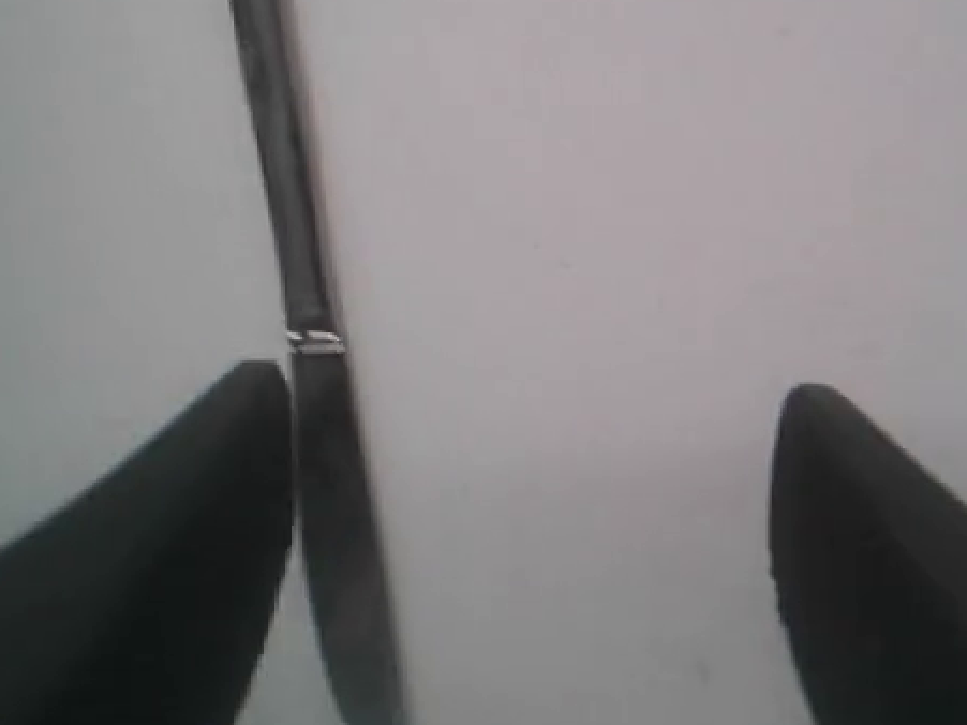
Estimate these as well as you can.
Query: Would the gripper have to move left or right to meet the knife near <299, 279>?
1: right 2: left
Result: 2
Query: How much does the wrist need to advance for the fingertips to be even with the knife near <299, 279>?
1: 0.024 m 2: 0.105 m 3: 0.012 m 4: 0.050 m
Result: 2
